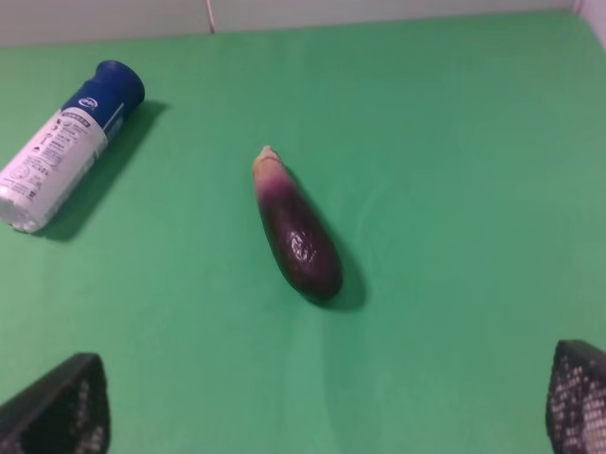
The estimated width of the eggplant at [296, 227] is 40 mm.
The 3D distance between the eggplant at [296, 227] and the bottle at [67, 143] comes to 204 mm.
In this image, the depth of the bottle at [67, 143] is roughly 460 mm.
